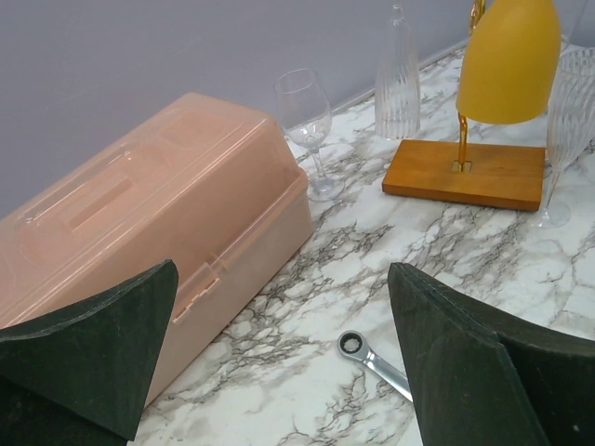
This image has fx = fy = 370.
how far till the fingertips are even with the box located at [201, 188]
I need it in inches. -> 7.7 inches.
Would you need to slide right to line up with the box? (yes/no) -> No.
